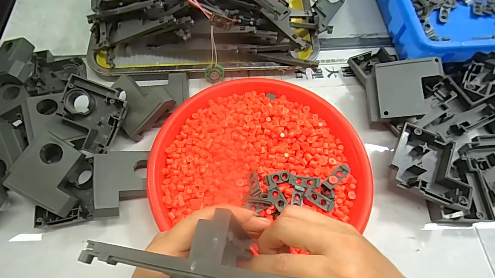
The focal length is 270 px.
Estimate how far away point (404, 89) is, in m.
0.330
